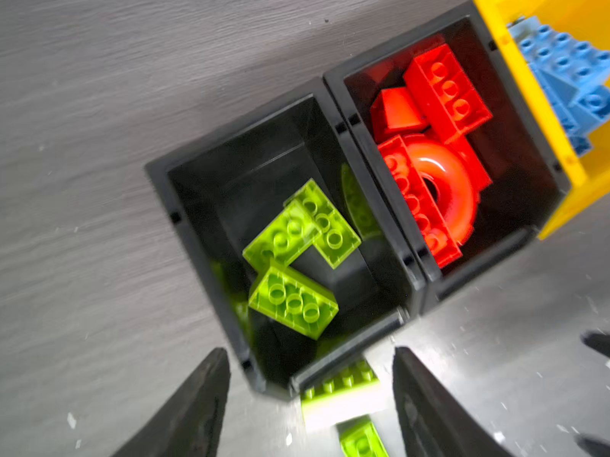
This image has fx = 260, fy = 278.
To back the gripper away from the red arch located at (444, 189) along the image's horizontal axis, should it move left or right?
left

in this photo, which way does the yellow bin located at (606, 158) have to slide to end up at the red arch located at (444, 189): right or left?
left

In this image, which way should the gripper move vertically to get farther from the yellow bin located at (606, 158)? Answer up or down.
down

Quick question: up or down in the image to get the gripper away from the red arch located at (444, 189)?
down

